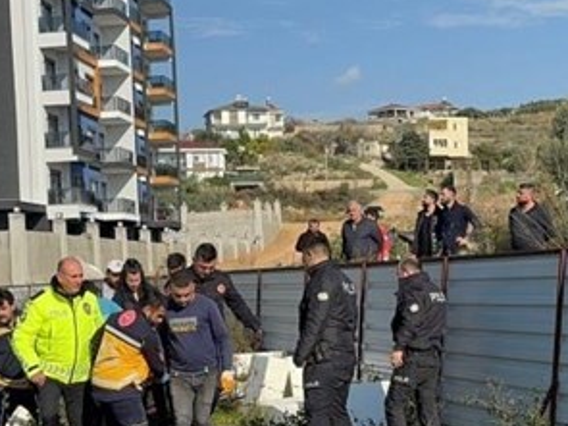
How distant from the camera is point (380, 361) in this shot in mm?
14780

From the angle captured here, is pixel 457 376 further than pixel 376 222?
No

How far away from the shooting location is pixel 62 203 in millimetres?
51869

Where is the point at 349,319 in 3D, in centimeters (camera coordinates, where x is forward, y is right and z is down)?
(1005, 55, 90)

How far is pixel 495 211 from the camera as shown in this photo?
41119 mm

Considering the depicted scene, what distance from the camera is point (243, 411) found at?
41.3 ft

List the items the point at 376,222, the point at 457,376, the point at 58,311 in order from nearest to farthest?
the point at 58,311 → the point at 457,376 → the point at 376,222

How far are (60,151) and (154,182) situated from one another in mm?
16748

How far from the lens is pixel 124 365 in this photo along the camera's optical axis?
9.66m

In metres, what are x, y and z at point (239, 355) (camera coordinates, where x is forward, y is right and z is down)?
(15.95, -0.60, 1.93)

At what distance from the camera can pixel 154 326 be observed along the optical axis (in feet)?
36.7

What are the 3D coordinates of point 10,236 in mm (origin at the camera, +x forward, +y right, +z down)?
(40260, -9356, 789)

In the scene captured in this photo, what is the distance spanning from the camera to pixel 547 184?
43910 millimetres

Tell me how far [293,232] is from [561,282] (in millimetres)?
53667

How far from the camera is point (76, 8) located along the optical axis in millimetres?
53473

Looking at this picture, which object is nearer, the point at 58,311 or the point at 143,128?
the point at 58,311

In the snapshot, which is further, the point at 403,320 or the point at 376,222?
the point at 376,222

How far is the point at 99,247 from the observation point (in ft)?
150

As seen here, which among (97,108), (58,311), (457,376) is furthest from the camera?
(97,108)

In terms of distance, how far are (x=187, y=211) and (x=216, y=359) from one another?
211 feet

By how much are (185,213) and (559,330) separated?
60.9 metres

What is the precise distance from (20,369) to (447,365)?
4269 millimetres

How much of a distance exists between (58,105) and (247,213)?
15.1 m
